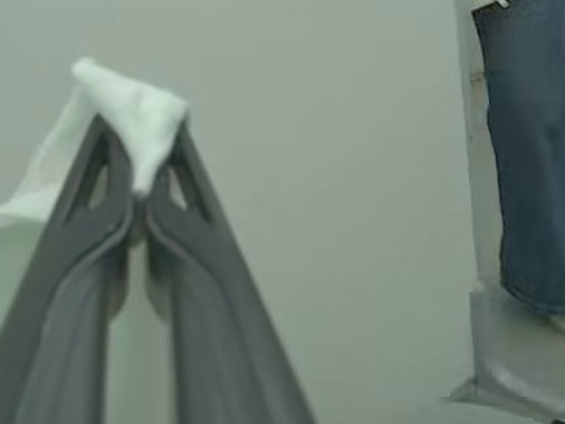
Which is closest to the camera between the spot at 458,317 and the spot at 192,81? the spot at 192,81
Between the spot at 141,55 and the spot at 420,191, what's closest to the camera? the spot at 141,55
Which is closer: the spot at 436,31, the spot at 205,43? the spot at 205,43
